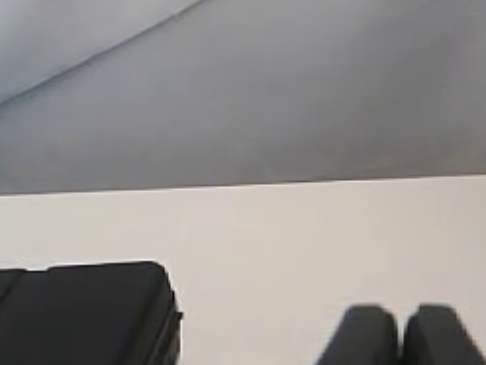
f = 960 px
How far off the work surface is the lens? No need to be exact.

~295 mm.

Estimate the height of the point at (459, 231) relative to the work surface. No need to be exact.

~0 mm.

